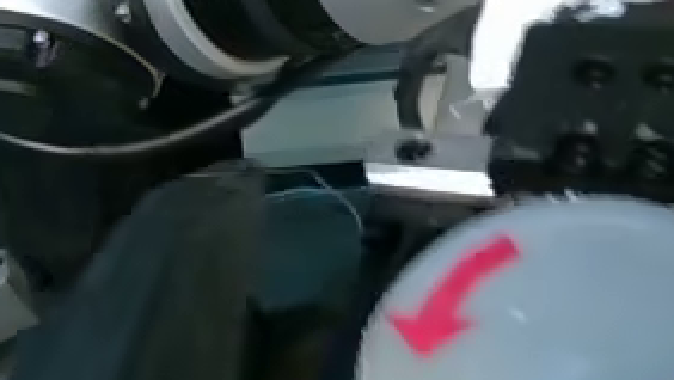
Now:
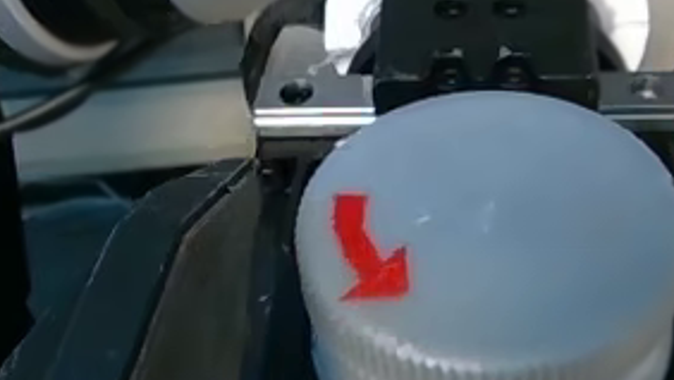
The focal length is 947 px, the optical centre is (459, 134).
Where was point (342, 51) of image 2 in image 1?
[490, 90]
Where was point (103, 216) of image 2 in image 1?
[321, 205]
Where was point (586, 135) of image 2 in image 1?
moved
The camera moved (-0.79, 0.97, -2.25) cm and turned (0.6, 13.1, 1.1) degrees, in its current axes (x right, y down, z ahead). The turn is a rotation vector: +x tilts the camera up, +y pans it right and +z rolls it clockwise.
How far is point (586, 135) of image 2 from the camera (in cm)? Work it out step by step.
In image 1: it moved, so can't triangulate
Depth by eye ≈ 12.7 cm
